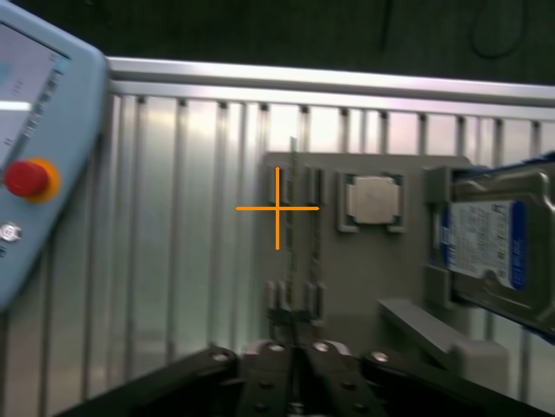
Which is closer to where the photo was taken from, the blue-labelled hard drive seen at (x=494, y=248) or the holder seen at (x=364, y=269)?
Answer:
blue-labelled hard drive
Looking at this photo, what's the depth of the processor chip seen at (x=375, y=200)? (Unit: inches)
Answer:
12.5
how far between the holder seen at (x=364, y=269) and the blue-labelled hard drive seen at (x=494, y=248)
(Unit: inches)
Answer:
4.6
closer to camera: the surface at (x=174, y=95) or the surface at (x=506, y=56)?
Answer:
surface at (x=174, y=95)
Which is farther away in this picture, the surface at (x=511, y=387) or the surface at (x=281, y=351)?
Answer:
surface at (x=511, y=387)
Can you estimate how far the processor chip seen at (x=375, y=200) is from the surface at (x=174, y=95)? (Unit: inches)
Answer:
8.5
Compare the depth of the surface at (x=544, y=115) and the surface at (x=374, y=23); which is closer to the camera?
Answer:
surface at (x=544, y=115)
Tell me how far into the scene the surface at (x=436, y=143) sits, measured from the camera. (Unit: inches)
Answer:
13.4
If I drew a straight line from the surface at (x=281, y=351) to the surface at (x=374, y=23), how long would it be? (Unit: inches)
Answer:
53.8
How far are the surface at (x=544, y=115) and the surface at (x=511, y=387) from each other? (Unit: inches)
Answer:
11.1
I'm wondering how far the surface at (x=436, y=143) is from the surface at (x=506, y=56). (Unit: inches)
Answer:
48.8
